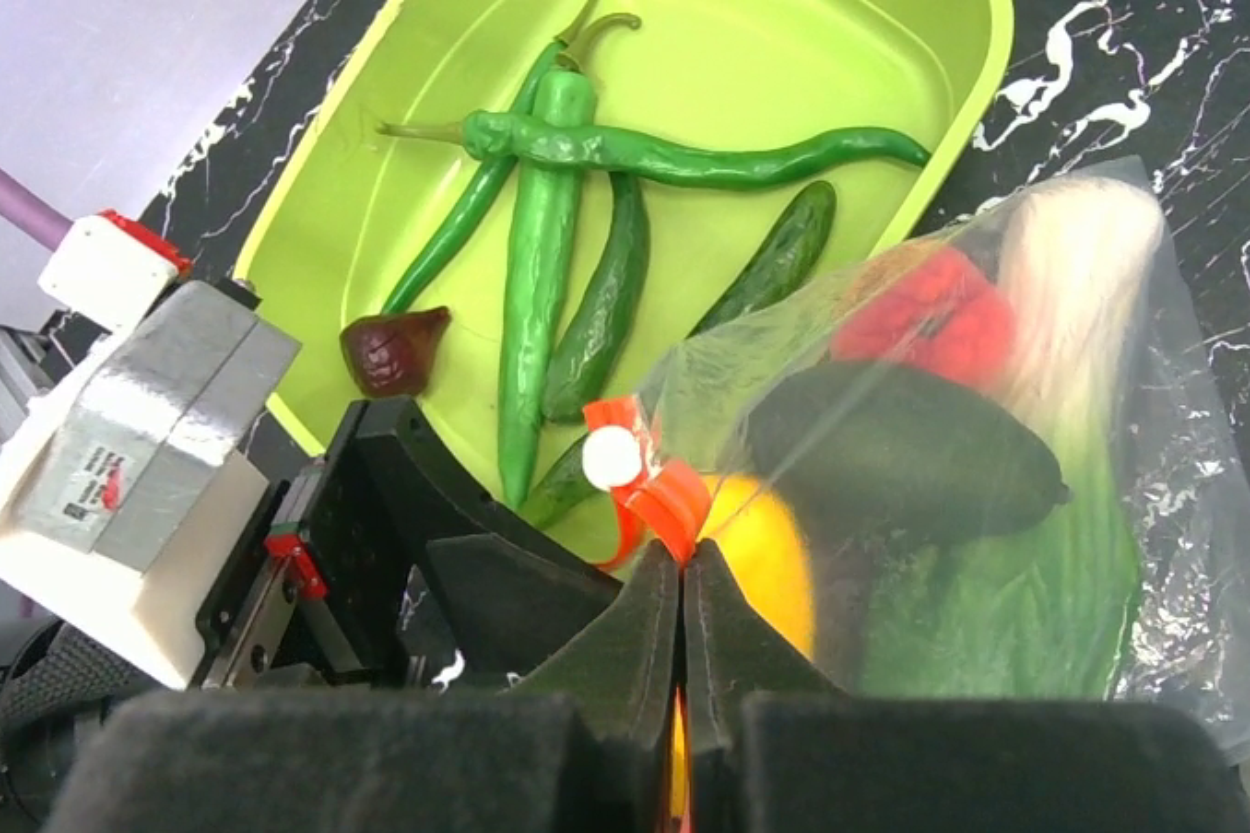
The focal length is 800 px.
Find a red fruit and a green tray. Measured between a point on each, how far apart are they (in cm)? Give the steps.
Red fruit: at (389, 341), depth ≈ 42.2 cm
Green tray: at (738, 74), depth ≈ 42.5 cm
Gap across the image ≈ 23.4 cm
Depth gap = 42.5 − 42.2 = 0.3 cm
Straight-line distance = √(gap across the image² + depth gap²) = √(23.4² + 0.3²) = 23.4 cm
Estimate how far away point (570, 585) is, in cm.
24.4
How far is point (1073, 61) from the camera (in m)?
0.383
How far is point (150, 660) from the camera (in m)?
0.152
